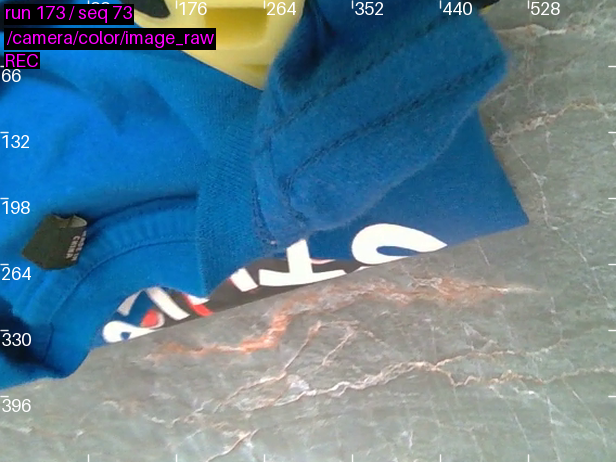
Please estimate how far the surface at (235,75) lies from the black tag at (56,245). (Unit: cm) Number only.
7.3
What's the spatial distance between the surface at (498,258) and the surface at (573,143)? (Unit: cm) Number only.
4.1
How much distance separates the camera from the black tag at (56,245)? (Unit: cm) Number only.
11.8
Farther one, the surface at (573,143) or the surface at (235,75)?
surface at (573,143)
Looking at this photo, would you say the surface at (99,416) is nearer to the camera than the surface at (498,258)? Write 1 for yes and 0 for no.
0
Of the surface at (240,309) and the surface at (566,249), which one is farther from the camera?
surface at (240,309)
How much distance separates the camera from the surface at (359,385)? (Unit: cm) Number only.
17.3
